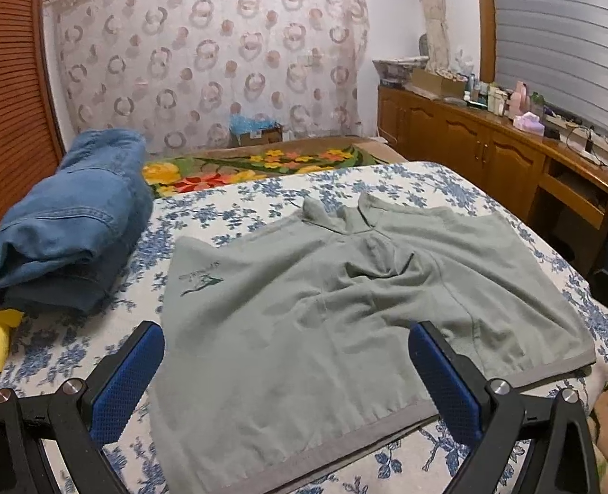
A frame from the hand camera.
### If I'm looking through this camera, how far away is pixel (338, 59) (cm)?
~176.5cm

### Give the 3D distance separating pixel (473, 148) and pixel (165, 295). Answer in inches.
~62.4in

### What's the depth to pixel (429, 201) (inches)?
~15.2in

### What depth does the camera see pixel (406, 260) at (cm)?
~26.4cm

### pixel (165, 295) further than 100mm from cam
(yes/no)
Yes

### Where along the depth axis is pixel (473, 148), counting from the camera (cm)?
~130.9cm

